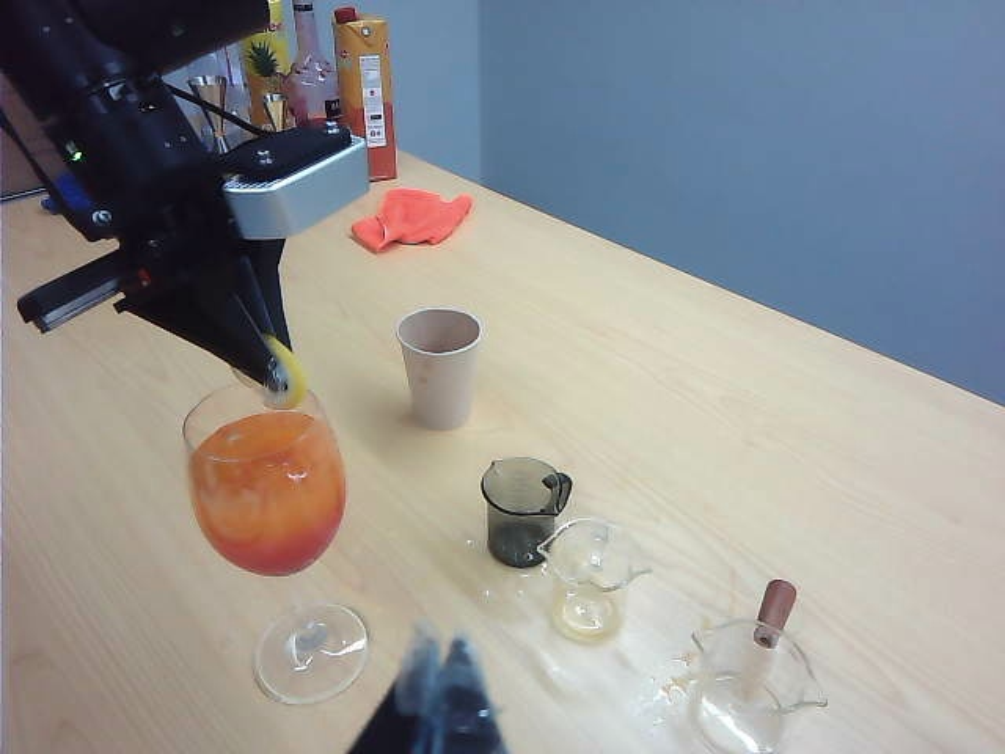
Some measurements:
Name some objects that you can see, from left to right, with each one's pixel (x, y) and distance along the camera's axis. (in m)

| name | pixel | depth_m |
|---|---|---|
| yellow pineapple carton | [266, 60] | 1.124 |
| wine glass | [267, 486] | 0.350 |
| pink glass bottle | [311, 84] | 1.146 |
| red cloth | [405, 215] | 0.983 |
| beige cup | [438, 346] | 0.669 |
| black measuring cup | [523, 497] | 0.553 |
| clear glass beaker | [592, 563] | 0.536 |
| clear glass beaker | [749, 685] | 0.459 |
| brown wooden handle | [779, 596] | 0.462 |

